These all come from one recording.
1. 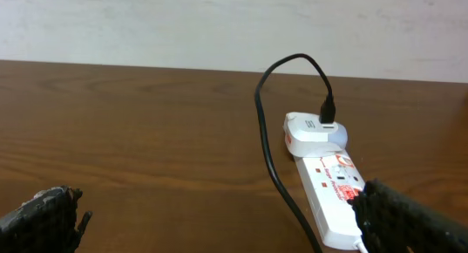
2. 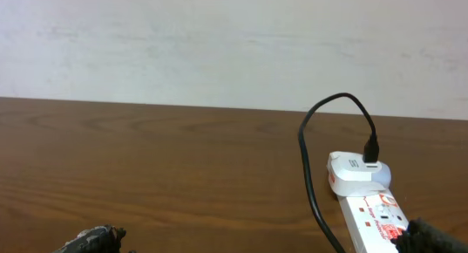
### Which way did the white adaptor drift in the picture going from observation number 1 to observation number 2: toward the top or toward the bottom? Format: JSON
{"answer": "toward the bottom"}

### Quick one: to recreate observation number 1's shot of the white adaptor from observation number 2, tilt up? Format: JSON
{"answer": "no"}

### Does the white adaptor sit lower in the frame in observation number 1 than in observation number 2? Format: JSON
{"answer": "no"}

